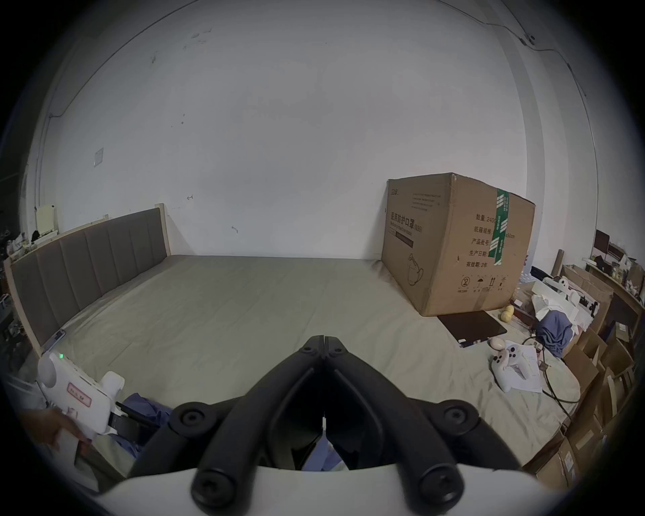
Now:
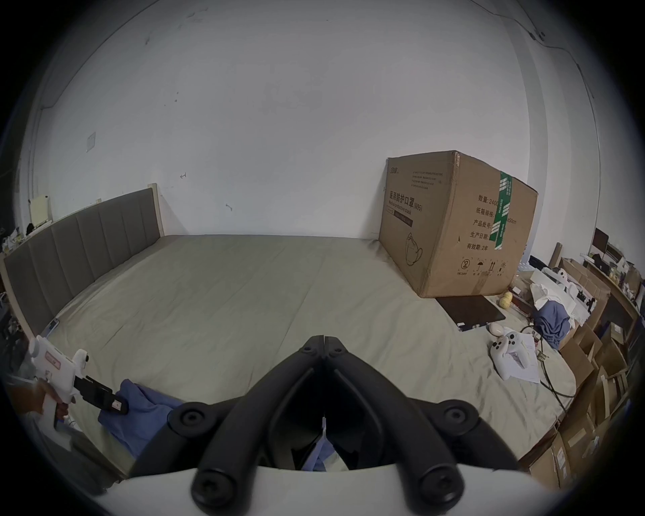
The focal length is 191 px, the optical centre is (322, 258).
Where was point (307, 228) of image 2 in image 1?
[311, 250]
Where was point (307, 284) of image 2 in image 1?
[312, 305]
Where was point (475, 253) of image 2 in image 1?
[474, 271]
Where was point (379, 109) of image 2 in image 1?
[379, 131]
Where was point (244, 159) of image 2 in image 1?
[250, 182]
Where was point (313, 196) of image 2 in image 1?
[317, 219]
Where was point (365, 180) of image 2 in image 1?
[367, 202]
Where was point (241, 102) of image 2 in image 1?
[246, 126]
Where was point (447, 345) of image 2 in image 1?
[449, 362]
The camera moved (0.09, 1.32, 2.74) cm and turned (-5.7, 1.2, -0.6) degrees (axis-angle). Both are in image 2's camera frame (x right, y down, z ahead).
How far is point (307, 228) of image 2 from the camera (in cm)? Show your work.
Match in image 1: (311, 250)
Lens distortion: small
With the camera's turn undone = (311, 250) rotated by (5.7, -1.2, 0.6) degrees = (307, 231)
Shift in y = 231 - 228 = 3 px, too small to triangulate
Depth ~ 112.3 cm
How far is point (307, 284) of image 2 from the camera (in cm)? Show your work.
Match in image 1: (312, 305)
Lens distortion: small
With the camera's turn undone = (312, 305) rotated by (5.7, -1.2, 0.6) degrees = (308, 285)
Shift in x = 308 - 307 = 1 px, too small to triangulate
Depth ~ 64.9 cm
